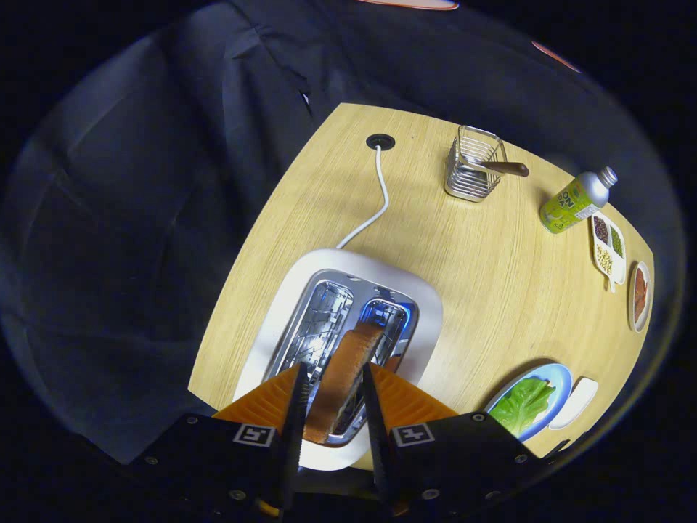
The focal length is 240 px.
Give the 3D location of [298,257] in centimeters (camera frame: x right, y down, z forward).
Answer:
(-8.1, -0.8, 37.7)

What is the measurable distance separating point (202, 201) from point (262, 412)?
0.716 meters

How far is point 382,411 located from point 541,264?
0.399m

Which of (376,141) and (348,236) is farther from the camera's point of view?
(376,141)

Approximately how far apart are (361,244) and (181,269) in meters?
0.531

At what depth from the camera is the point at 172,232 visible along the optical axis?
1.680 feet

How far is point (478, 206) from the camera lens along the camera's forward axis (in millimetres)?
358

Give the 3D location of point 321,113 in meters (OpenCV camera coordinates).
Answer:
(-0.093, -0.642, 0.730)

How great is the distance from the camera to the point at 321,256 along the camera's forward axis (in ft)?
0.613

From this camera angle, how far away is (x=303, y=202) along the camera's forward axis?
40.9 cm

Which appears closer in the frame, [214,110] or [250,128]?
[214,110]

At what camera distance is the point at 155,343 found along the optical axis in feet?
1.497

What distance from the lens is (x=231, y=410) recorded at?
0.245 feet

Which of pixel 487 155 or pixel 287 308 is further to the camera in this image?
pixel 487 155

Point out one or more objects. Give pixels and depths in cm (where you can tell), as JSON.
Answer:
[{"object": "small white tray", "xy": [576, 402]}, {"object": "blue plate", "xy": [559, 378]}, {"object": "green bottle", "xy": [573, 203]}, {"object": "small bowl", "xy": [640, 294]}, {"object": "white toaster", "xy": [428, 304], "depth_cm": 16.3}, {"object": "green lettuce leaf", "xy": [523, 405]}]

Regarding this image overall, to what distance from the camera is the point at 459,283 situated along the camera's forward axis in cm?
32.8

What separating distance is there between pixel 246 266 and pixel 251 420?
1.158 feet

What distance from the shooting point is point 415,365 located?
0.496 feet
